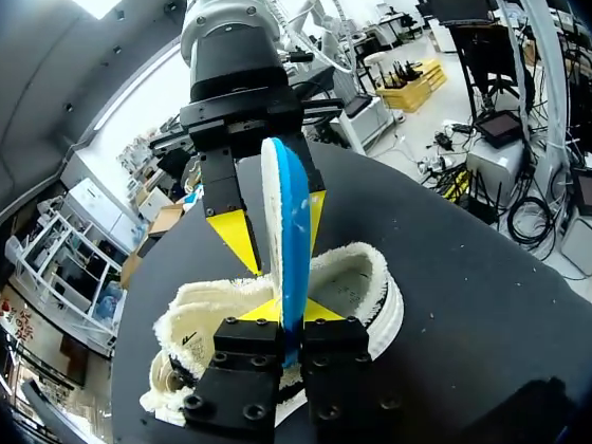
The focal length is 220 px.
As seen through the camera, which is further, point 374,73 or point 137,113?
point 137,113

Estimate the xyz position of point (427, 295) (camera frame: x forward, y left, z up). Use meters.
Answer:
(0.138, -0.097, -0.055)

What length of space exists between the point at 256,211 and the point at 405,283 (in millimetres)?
260

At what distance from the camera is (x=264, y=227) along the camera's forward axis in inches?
12.34

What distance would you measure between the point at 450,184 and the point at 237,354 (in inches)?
50.82

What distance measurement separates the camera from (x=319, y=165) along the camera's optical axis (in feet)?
1.131

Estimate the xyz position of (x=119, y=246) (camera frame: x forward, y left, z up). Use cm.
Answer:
(296.9, 303.8, -45.1)

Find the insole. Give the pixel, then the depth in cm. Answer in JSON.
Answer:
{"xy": [288, 211], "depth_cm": 7.0}

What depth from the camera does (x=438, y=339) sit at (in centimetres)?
11.3

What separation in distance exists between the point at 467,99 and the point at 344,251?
7.412ft

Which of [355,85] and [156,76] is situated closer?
[355,85]

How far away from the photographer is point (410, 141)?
1448 millimetres

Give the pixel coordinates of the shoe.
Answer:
[361, 287]

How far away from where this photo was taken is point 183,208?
142.8cm

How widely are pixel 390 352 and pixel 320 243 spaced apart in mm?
135

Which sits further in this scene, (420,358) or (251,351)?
(420,358)

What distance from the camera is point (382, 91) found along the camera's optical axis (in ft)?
5.684

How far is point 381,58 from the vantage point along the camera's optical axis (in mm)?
2266

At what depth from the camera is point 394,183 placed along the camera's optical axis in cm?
23.0
